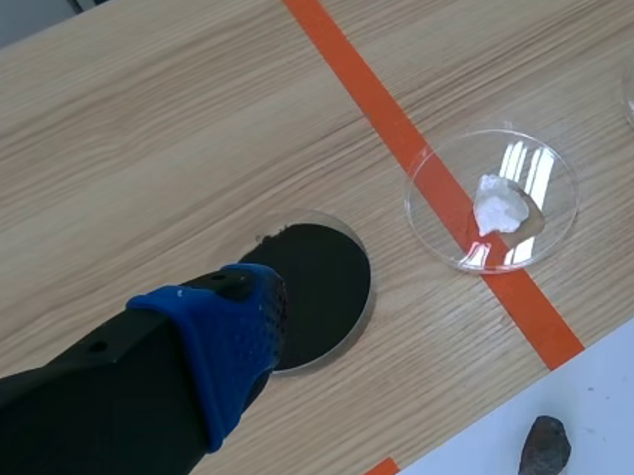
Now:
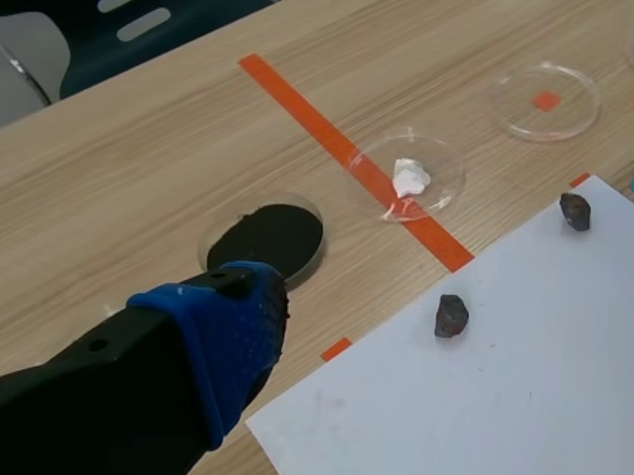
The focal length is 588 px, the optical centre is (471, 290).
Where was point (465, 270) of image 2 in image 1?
[569, 368]
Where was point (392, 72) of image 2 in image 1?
[484, 22]
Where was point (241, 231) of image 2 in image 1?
[258, 256]
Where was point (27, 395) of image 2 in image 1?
on the gripper
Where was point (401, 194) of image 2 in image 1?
[484, 229]
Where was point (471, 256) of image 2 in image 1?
[579, 346]
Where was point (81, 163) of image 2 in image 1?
[62, 128]
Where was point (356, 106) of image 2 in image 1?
[430, 74]
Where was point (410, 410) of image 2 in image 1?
out of view
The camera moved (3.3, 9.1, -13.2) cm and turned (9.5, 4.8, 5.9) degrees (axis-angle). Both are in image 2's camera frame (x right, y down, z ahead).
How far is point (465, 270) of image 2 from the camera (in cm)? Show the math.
Same point in image 1: (569, 368)
Lens distortion: small
With the camera's turn undone = (569, 368) rotated by (-9.5, -4.8, -5.9) degrees = (534, 460)
Disparity in y = 460 - 270 = 190 px
Pixels from centre = 460 - 290 = 170 px
Depth = (focal length * move down - pixels from centre * move ahead) / disparity = (588 * 9.1 - 170 * (-13.2)) / 190 = (5350.8 - (-2244)) / 190 = 7594.8 / 190 = 40.0 cm
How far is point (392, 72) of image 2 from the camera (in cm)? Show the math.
Same point in image 1: (484, 22)
Lens distortion: small
With the camera's turn undone = (484, 22) rotated by (-9.5, -4.8, -5.9) degrees = (414, 134)
Disparity in y = 134 - 72 = 62 px
Pixels from centre = 134 - 290 = -156 px
Depth = (focal length * move down - pixels from centre * move ahead) / disparity = (588 * 9.1 - (-156) * (-13.2)) / 62 = (5350.8 - 2059.2) / 62 = 3291.6 / 62 = 53.1 cm
